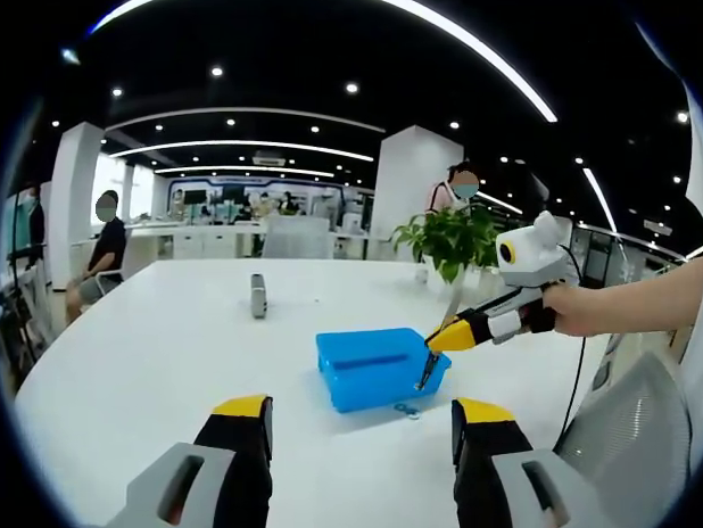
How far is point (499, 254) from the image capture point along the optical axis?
24.9 centimetres

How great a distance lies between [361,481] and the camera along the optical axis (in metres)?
0.155

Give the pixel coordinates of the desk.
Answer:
(158, 363)

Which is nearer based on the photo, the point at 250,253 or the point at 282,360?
the point at 282,360

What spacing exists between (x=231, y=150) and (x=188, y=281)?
5.285 metres

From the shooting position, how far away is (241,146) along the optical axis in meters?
4.529

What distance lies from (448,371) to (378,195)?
3.895 meters

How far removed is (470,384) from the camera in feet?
1.042

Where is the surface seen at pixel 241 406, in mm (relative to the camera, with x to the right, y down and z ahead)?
(-47, 58, 79)

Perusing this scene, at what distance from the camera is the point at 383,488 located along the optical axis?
14.7 centimetres

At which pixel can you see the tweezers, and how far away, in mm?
(429, 366), 233 mm

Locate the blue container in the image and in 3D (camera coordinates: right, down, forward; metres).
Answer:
[363, 386], at (0.013, 0.140, 0.249)

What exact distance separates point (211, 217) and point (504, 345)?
5539mm

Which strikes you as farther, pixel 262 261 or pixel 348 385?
pixel 262 261

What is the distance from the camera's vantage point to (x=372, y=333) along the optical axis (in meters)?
0.371

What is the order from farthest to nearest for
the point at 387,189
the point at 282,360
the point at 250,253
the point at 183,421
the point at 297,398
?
the point at 387,189 > the point at 250,253 > the point at 282,360 > the point at 297,398 > the point at 183,421

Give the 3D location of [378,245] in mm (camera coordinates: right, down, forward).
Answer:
(407, -287, 3640)

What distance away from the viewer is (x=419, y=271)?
99.6 centimetres

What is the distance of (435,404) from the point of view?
10.74 inches

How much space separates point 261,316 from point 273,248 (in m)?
1.237
